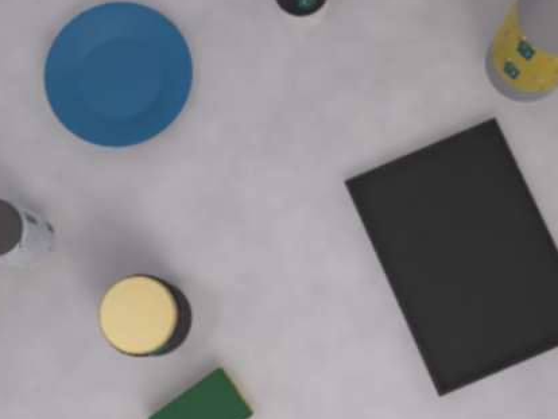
Looking at this photo, what's the depth of the jar near x=8, y=233?
A. 44.4 cm
B. 11.6 cm
C. 22.7 cm
D. 87.1 cm
-> D.
Find the distance between the spot at pixel x=16, y=23 and the jar near x=8, y=233.
A. 77.4 cm
B. 29.1 cm
C. 47.5 cm
-> B.
Taking depth into account, what's the distance between the spot at pixel x=82, y=70 and the sponge near x=200, y=416?
A. 41.0 cm
B. 9.2 cm
C. 19.4 cm
-> A.
Give the depth of the sponge near x=200, y=416 relative to the camera.
A. 179.8 cm
B. 24.7 cm
C. 92.7 cm
D. 47.8 cm
-> C.
is the spot at pixel x=82, y=70 further away than 60 cm from cam
A. No
B. Yes
-> B.
The spot at pixel x=99, y=104 — depth?
A. 101.1 cm
B. 47.5 cm
-> A.
What's the camera depth reading for the spot at pixel x=16, y=23?
A. 103.4 cm
B. 23.6 cm
C. 11.3 cm
D. 49.4 cm
-> A.
